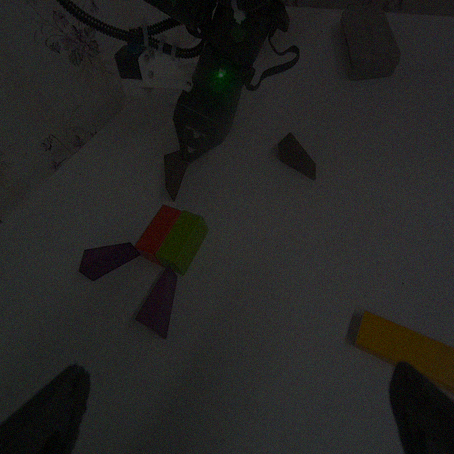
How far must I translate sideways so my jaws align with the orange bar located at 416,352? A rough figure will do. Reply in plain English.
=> The lateral shift required before the jaws line up with the orange bar located at 416,352 is 146 mm right.
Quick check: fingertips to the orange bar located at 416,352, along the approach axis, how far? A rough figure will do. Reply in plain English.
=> Looking down the gripper's axis, the fingertips are behind the orange bar located at 416,352 by 110 mm.
